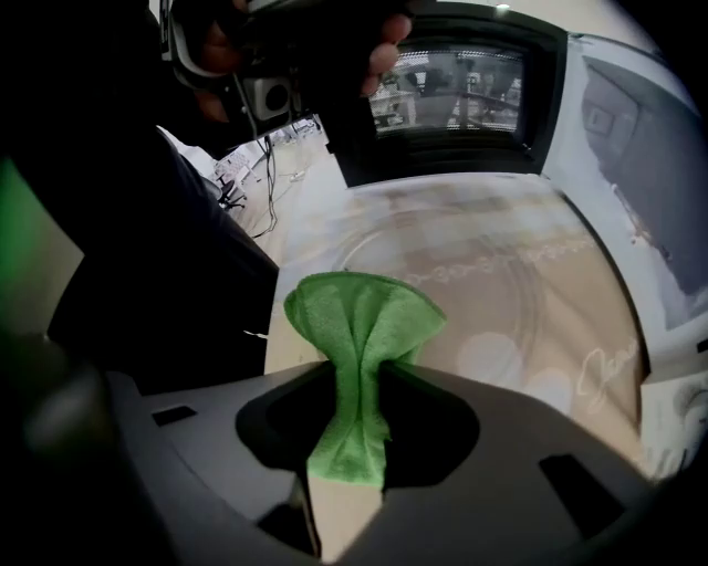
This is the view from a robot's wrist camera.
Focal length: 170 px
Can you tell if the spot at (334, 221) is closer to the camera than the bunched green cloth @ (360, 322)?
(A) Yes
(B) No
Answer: (B) No
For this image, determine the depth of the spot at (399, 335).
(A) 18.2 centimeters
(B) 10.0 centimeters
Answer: (B) 10.0 centimeters
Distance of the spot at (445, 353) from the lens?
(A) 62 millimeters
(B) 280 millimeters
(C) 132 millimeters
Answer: (C) 132 millimeters
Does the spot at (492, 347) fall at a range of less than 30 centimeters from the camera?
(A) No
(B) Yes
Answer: (B) Yes
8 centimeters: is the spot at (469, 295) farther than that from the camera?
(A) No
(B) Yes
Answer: (B) Yes
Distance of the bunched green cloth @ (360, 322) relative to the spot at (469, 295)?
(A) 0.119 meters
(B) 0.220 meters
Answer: (A) 0.119 meters
